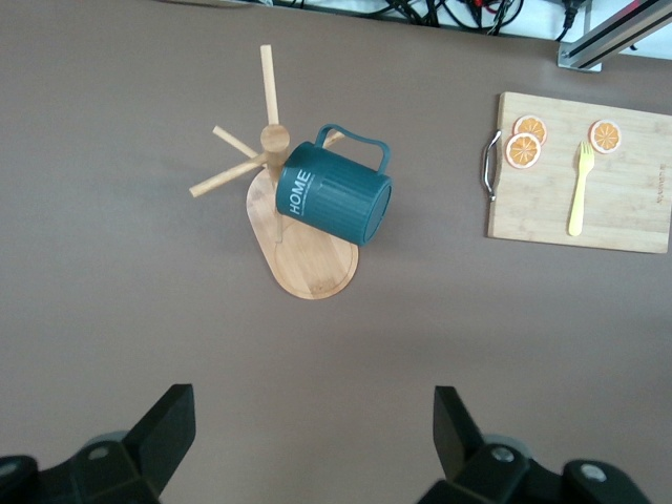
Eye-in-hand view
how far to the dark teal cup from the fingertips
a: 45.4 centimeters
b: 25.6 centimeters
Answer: b
